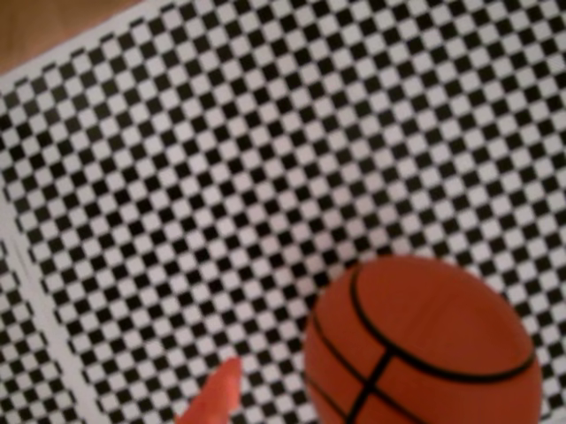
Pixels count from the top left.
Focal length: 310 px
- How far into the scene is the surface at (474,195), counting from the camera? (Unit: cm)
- ~11.4 cm
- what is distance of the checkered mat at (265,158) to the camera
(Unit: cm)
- ~11.4 cm
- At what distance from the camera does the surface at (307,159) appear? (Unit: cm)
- ~11.4 cm
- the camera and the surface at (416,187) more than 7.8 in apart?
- nope
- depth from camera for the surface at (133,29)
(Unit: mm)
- ~110 mm
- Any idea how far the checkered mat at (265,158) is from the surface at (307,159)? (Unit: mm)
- ~15 mm
